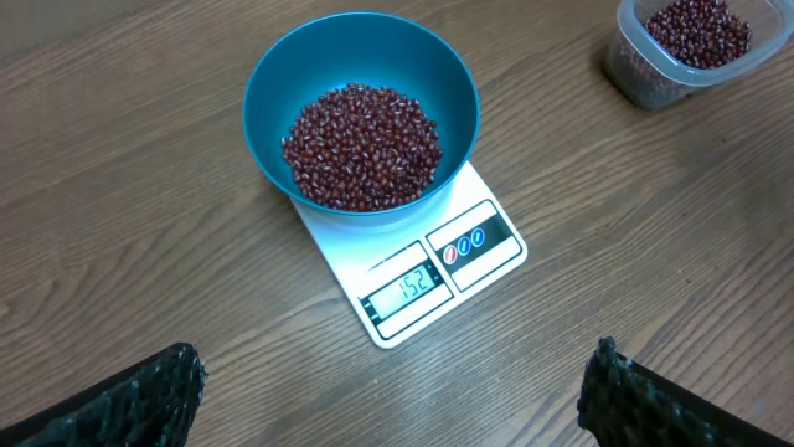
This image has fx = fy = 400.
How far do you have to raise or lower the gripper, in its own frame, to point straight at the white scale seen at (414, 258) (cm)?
down 10.0

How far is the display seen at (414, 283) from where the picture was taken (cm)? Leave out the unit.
33.1

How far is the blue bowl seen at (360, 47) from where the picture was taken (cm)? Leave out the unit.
33.3

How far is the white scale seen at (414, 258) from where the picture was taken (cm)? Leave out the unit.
33.4

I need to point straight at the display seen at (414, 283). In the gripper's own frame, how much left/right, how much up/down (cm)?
right 1.3 and down 11.7

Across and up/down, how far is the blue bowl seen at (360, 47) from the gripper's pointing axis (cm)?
left 3.2 and up 5.7

